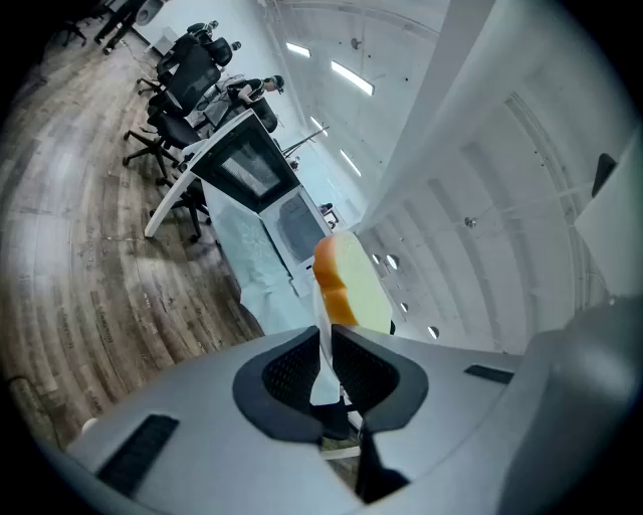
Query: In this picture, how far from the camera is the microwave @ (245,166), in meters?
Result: I'd estimate 0.415 meters.
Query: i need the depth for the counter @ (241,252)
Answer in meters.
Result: Roughly 0.465 meters from the viewpoint.
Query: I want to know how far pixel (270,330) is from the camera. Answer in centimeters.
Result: Close to 45.3 centimeters.
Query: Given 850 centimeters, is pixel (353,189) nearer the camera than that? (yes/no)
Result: yes
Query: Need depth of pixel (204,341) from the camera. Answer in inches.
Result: Around 28.3 inches.
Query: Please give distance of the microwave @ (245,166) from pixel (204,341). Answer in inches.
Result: They're about 39.3 inches apart.
